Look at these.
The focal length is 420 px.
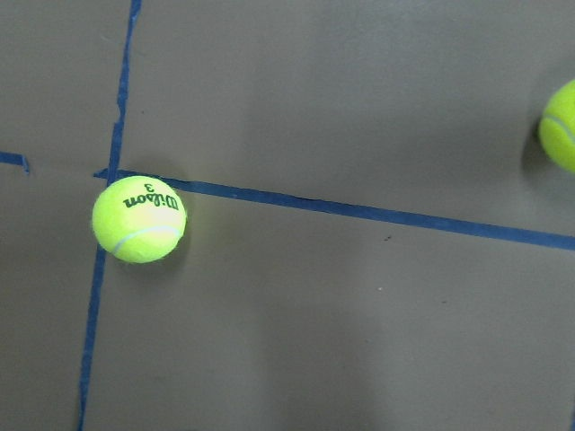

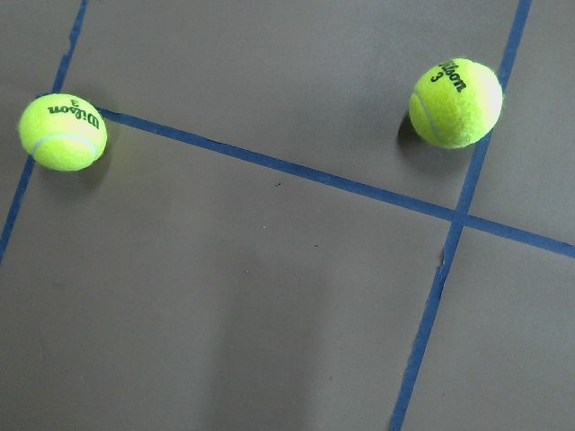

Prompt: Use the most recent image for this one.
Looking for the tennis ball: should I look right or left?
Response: right

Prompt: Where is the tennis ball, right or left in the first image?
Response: left

